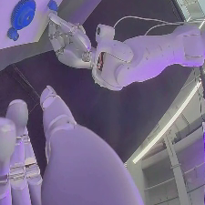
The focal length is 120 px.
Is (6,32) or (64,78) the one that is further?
(64,78)

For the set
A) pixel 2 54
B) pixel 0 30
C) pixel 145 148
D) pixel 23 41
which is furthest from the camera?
pixel 145 148

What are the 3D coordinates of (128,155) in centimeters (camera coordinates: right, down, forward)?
(30.7, 43.8, 131.8)

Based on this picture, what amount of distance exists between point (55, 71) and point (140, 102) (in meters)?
0.80

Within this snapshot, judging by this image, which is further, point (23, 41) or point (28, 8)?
point (23, 41)

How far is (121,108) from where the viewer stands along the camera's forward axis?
1168mm

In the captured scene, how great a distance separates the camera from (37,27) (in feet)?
1.01

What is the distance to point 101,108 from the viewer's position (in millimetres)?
1128

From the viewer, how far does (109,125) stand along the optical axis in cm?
118.3

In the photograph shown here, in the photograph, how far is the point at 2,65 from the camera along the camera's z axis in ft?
0.83

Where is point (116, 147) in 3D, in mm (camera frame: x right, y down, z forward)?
(161, 355, 1259)

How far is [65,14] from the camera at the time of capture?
0.41m

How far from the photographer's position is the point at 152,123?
1.29 meters

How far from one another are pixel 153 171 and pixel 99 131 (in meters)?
2.25

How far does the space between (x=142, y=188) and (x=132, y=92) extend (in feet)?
6.91

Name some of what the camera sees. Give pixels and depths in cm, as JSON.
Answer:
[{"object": "gear", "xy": [22, 13], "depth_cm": 18.4}]

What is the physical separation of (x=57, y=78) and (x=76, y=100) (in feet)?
0.72

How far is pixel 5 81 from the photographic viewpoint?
733 millimetres
